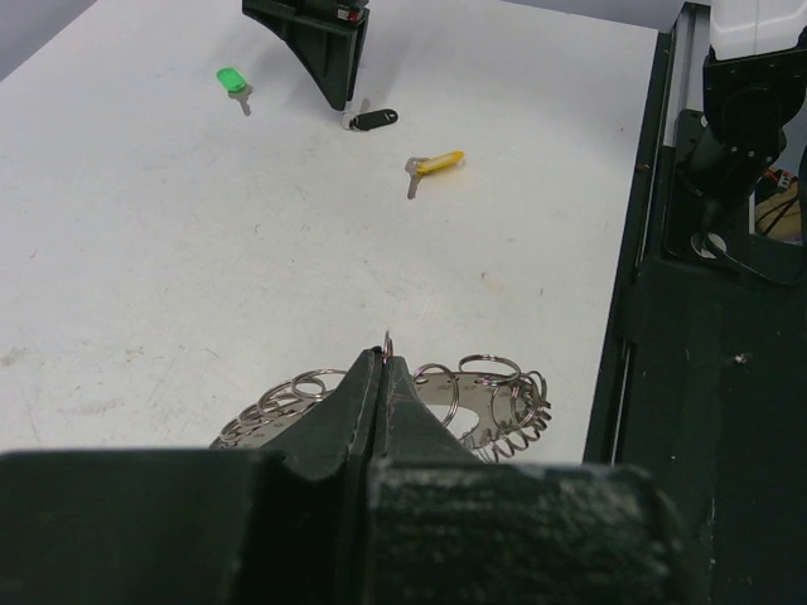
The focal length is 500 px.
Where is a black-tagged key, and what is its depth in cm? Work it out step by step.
Location: (380, 119)
Endpoints: (349, 125), (396, 114)
Apparent size = sqrt((396 - 349)^2 + (125 - 114)^2) = 48 px
True size ≈ 5.1 cm
Distance = focal length * true size / apparent size = 500 * 5.1 / 48 = 53.1 cm
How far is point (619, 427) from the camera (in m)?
0.360
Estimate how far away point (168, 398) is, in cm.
37.2
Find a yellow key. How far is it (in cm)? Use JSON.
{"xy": [452, 158], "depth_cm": 47.4}
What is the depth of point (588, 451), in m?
0.351
